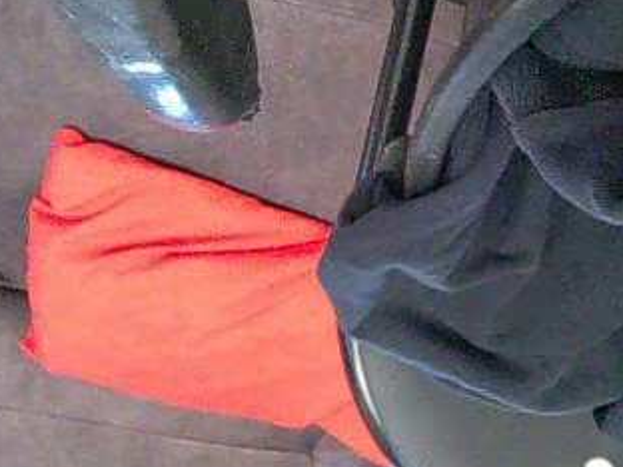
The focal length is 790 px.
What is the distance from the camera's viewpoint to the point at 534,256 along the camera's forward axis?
0.932 ft

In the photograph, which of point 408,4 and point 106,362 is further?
point 106,362

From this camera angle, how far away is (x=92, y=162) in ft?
2.163

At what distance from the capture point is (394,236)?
0.825ft

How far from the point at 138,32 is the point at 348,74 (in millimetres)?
556

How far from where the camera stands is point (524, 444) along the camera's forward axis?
0.408 m

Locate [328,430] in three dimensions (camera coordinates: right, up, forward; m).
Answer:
(0.022, -0.216, 0.898)

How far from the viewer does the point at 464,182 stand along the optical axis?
0.233 metres

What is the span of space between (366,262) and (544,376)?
110 mm

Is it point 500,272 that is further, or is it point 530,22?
point 500,272

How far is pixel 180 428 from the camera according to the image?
3.109ft

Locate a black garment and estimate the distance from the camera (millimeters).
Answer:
(574, 246), 294 millimeters

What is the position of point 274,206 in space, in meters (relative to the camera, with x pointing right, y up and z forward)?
(-0.030, 0.024, 0.695)

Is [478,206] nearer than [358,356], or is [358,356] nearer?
[478,206]

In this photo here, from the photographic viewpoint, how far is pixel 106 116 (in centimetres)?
65.1

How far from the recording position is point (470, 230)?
0.846ft

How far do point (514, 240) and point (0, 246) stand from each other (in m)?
0.697

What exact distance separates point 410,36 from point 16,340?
2.288 ft
